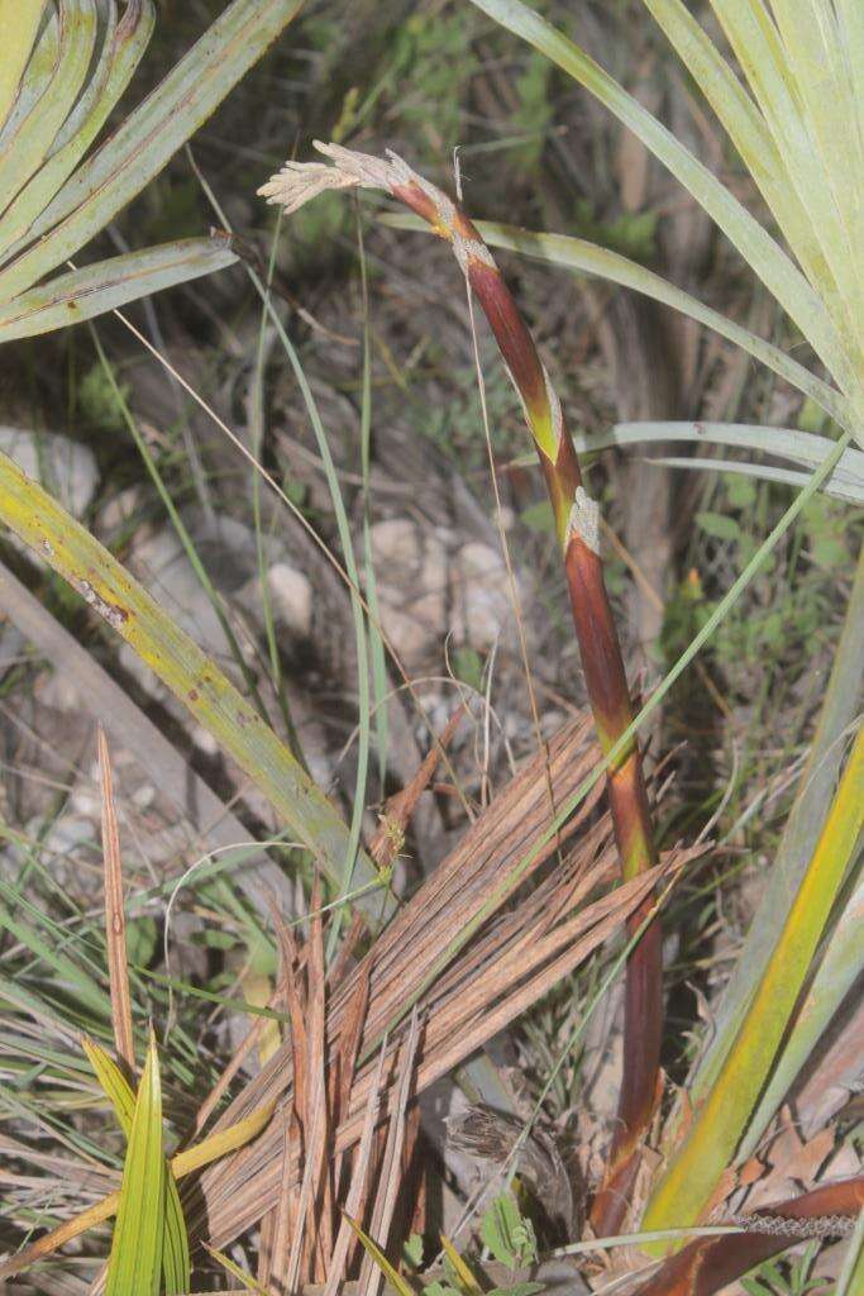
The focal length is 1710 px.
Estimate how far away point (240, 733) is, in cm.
93.4
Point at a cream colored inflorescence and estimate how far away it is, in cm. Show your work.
Pixel: (370, 176)
Edges: (286, 163), (491, 255)
Apparent size = √((491 − 286)² + (255 − 163)²) = 225 px
Physical size ≈ 10.7 cm
Depth = focal length × physical size ÷ apparent size = 1710 × 10.7 ÷ 225 = 81.3 cm
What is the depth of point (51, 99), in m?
0.880
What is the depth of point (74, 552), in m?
0.891
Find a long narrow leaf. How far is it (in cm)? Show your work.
Pixel: (654, 290)
Edges: (386, 217), (860, 430)
Apparent size = √((860 − 386)² + (430 − 217)²) = 520 px
Physical size ≈ 27.8 cm
Depth = focal length × physical size ÷ apparent size = 1710 × 27.8 ÷ 520 = 91.4 cm
